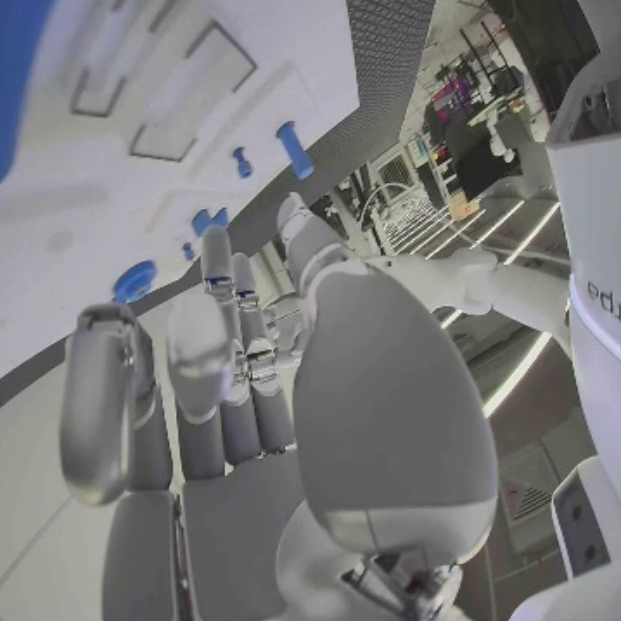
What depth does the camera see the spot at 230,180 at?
22.8 cm

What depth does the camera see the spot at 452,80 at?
151.1 cm

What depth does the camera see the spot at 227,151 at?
17.6 cm

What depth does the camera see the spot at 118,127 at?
7.9 cm

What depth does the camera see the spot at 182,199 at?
19.5 cm

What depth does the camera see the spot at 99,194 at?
10.7 cm

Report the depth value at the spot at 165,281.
36.7 cm

